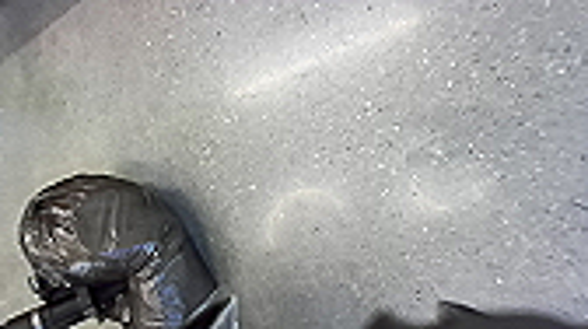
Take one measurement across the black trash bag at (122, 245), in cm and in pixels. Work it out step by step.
Real size: about 16.8 cm
Edge pixels: (103, 285), (150, 191)
Size in the image = sqrt((150 - 103)^2 + (285 - 191)^2) = 105 px
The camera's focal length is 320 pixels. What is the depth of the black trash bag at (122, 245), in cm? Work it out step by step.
Distance from the camera = focal length * real size / size in the image = 320 * 16.8 / 105 = 51.2 cm
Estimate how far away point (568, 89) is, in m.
0.35
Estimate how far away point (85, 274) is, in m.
0.51
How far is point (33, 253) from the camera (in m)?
0.51
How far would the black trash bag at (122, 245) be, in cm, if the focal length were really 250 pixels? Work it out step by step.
Distance from the camera = focal length * real size / size in the image = 250 * 16.8 / 105 = 40.0 cm
